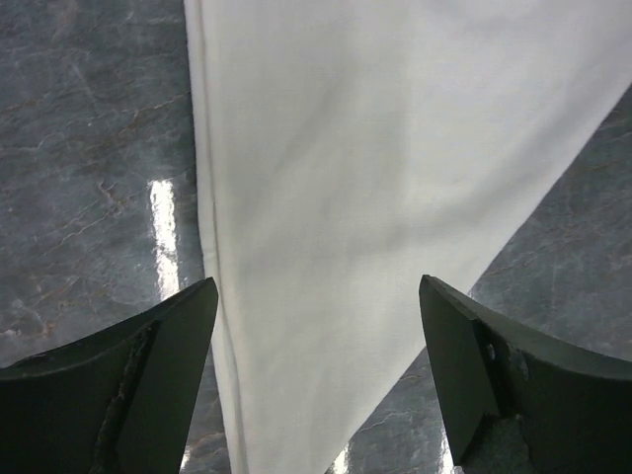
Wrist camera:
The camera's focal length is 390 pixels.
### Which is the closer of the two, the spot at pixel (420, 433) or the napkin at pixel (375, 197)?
The napkin at pixel (375, 197).

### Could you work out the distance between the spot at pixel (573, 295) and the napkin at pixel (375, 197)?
21.1 cm.

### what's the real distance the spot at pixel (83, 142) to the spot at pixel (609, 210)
40.3 cm.

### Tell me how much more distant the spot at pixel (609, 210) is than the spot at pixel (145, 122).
10.2 cm.

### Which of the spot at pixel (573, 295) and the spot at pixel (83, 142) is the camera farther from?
The spot at pixel (573, 295).

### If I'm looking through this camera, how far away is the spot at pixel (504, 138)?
29.0 cm.

